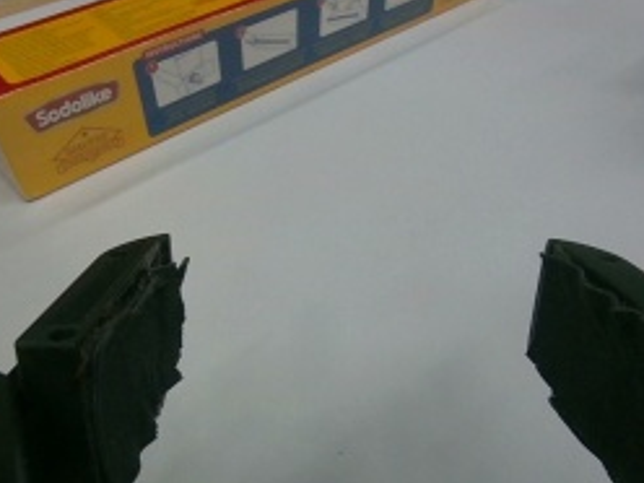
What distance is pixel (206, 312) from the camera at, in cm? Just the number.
20.9
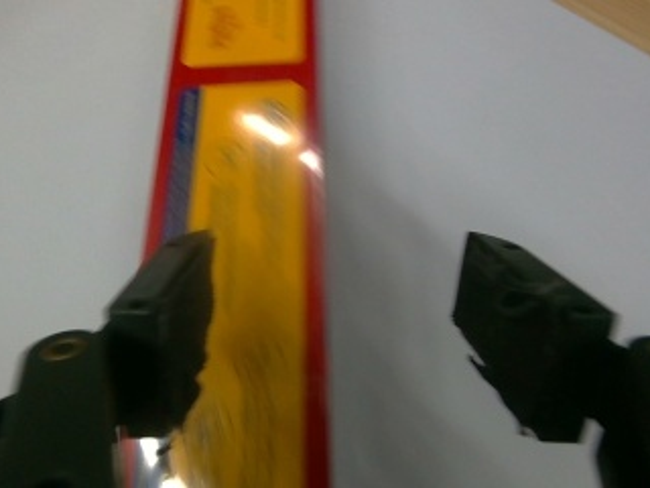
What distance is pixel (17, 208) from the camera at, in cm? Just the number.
18.0
